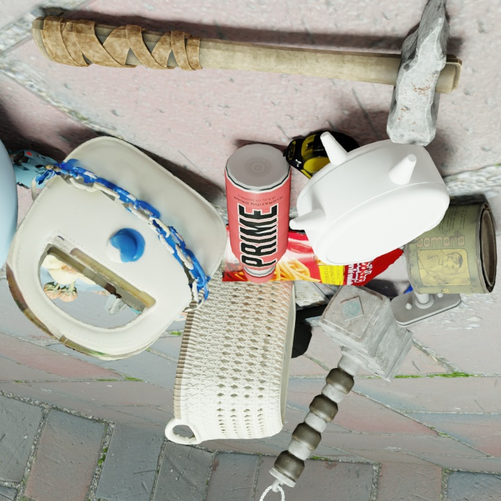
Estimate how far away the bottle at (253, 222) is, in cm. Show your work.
Edges: (257, 144), (257, 282)
Real size ≈ 14.3 cm
Apparent size = 282 − 144 = 138 px
Focal length ≈ 640 px
Depth = focal length × real size / apparent size = 640 × 14.3 / 138 = 66.3 cm
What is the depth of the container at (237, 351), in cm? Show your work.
Edges: (215, 277), (215, 440)
Real size ≈ 21.8 cm
Apparent size = 440 − 277 = 163 px
Depth = focal length × real size / apparent size = 640 × 21.8 / 163 = 85.6 cm
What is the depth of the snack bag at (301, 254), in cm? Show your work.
Edges: (225, 251), (398, 257)
Real size ≈ 21.2 cm
Apparent size = √((398 − 225)² + (257 − 251)²) = 173 px
Depth = focal length × real size / apparent size = 640 × 21.2 / 173 = 78.4 cm
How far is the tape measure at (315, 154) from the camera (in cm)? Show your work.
Edges: (291, 165), (343, 132)
Real size ≈ 5.7 cm
Apparent size = √((343 − 291)² + (165 − 132)²) = 62 px
Depth = focal length × real size / apparent size = 640 × 5.7 / 62 = 58.8 cm
